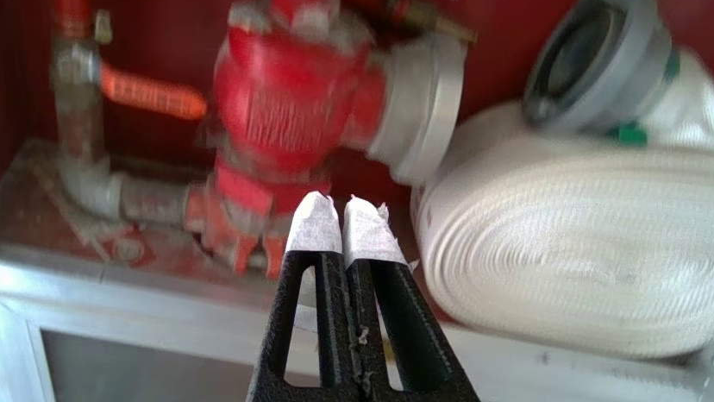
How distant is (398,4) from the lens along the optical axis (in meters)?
0.393

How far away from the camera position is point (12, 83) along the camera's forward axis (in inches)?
17.49

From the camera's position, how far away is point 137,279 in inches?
16.57

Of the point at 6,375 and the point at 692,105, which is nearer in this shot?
the point at 692,105

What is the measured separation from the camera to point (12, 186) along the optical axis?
1.541ft

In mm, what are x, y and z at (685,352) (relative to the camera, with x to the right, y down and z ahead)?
(278, 130, 504)

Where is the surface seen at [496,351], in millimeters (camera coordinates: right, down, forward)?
(112, 123, 466)

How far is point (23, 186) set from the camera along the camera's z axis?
0.474 meters

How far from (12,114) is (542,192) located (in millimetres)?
436

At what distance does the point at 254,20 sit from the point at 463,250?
0.742ft

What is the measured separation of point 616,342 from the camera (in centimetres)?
49.7

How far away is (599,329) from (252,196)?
12.28 inches

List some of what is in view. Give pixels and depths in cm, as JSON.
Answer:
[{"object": "white rolled hose", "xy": [608, 245], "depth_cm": 43.7}, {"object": "grey coupling", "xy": [598, 54], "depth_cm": 38.0}, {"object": "red valve", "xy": [289, 97], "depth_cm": 35.6}]

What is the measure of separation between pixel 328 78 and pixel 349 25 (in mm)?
37

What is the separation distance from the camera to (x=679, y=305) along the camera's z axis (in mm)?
466

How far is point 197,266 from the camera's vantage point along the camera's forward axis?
46.1cm

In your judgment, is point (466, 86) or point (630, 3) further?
point (466, 86)
